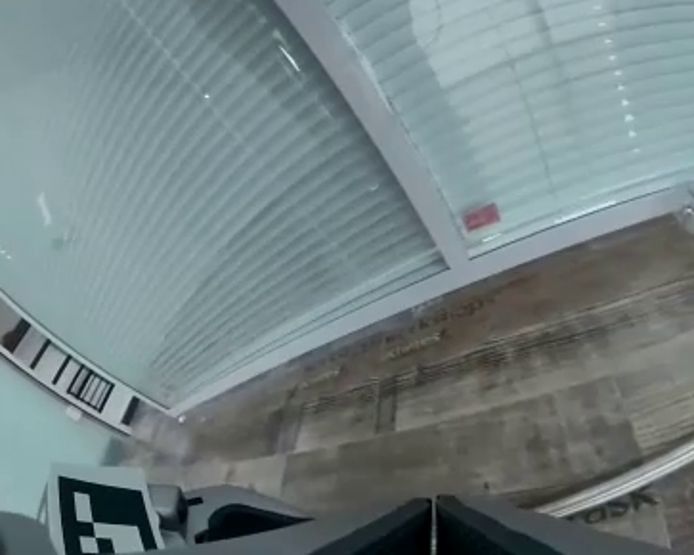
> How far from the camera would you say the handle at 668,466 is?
approx. 103 mm
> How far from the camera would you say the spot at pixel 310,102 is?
approx. 369 mm
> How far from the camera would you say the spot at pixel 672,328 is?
approx. 174 mm
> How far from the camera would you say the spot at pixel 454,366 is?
approx. 337 mm
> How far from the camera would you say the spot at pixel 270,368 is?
approx. 653 mm
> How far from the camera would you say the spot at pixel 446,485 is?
approx. 231 mm
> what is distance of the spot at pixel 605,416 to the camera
approx. 172 mm
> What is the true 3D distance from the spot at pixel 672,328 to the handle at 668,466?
approx. 150 mm
